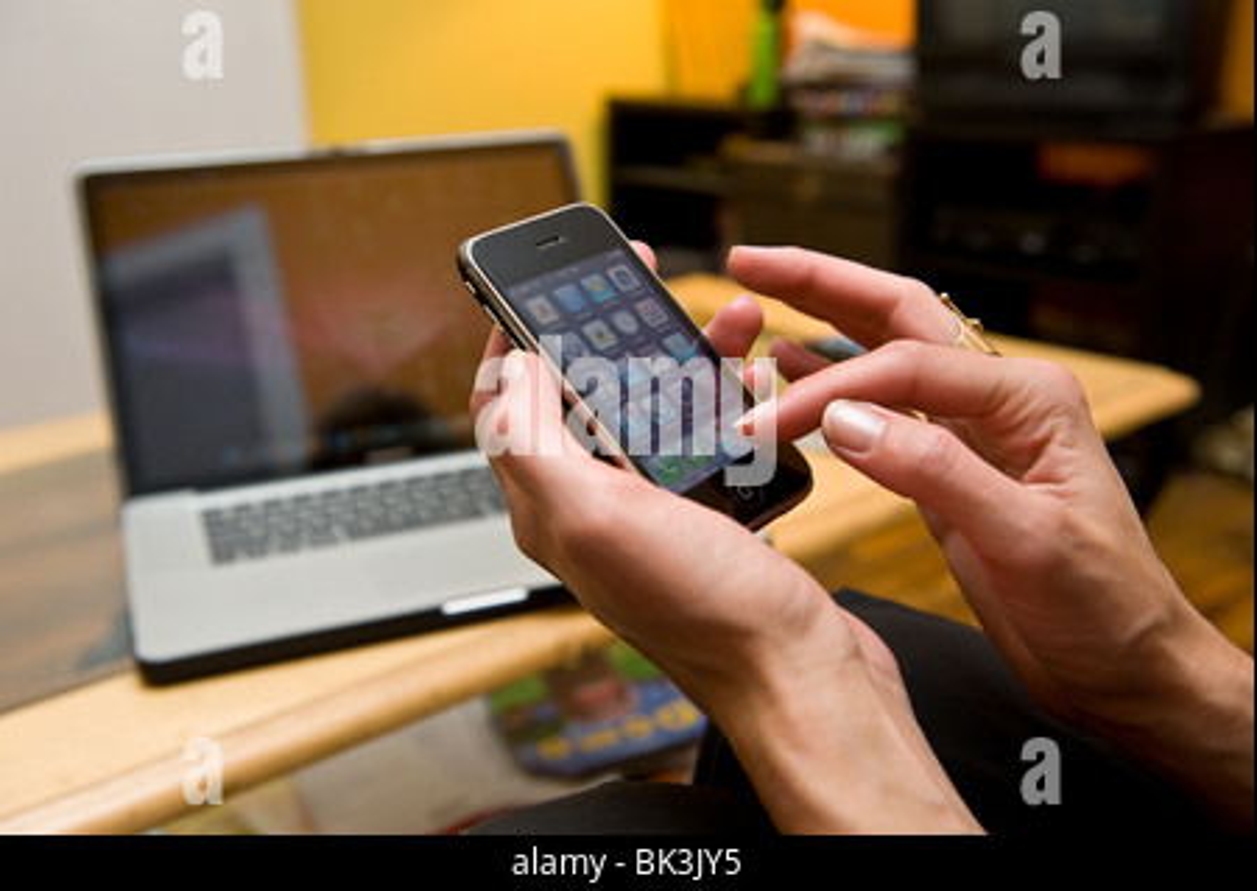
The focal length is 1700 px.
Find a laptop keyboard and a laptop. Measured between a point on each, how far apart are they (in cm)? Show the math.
Laptop keyboard: at (350, 515), depth ≈ 107.1 cm
Laptop: at (305, 395), depth ≈ 115.7 cm
Offset across the image ≈ 9.0 cm
Depth offset = 115.7 - 107.1 = 8.6 cm
Total distance = √(offset across the image² + depth offset²) = √(9.0² + 8.6²) = 12.4 cm
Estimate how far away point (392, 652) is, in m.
0.950
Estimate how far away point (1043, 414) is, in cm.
72.9
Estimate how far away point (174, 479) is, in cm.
112.0
